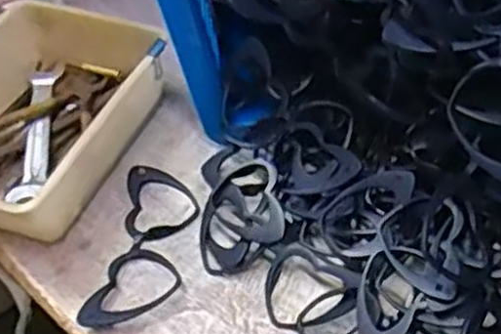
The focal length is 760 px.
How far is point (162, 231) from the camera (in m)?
0.59
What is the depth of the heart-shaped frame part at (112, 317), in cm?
53.6
